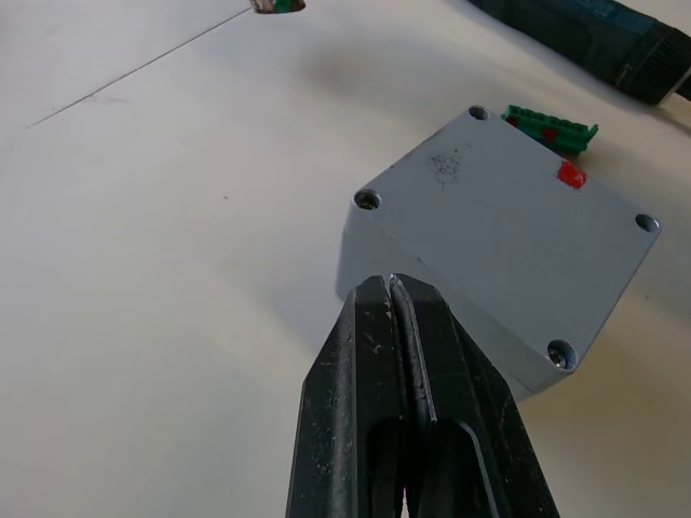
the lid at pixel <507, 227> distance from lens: 5 in
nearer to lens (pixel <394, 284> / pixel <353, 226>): Pixel <394, 284>
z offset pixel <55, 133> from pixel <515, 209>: 3 in
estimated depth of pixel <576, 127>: 9 in
